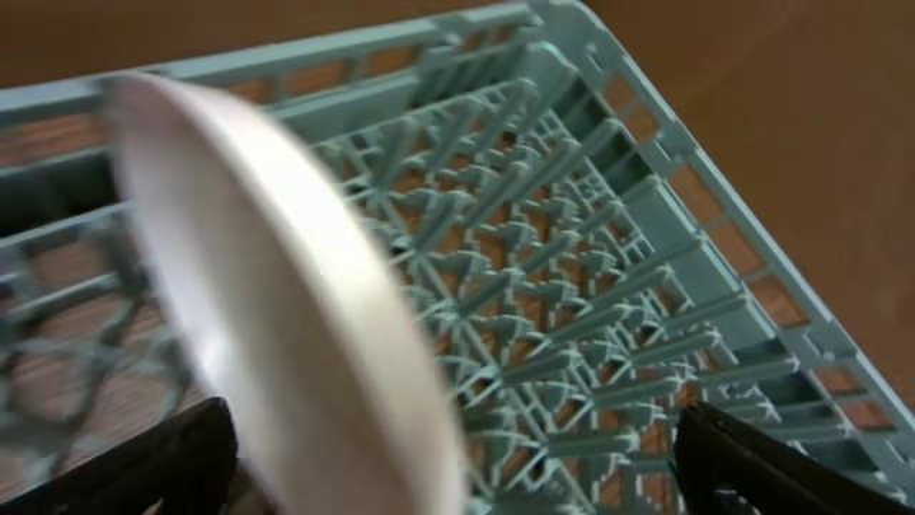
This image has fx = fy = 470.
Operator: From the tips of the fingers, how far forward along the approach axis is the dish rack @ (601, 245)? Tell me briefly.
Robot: Approx. 29.2 cm.
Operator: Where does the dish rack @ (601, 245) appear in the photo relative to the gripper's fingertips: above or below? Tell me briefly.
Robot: In the photo, the dish rack @ (601, 245) is above the gripper's fingertips.
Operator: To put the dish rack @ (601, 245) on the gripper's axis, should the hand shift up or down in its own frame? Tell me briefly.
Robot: Move down.
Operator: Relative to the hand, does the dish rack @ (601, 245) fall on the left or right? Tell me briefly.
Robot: I'm going with right.
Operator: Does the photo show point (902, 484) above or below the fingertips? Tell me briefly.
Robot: In the photo, point (902, 484) is below the fingertips.
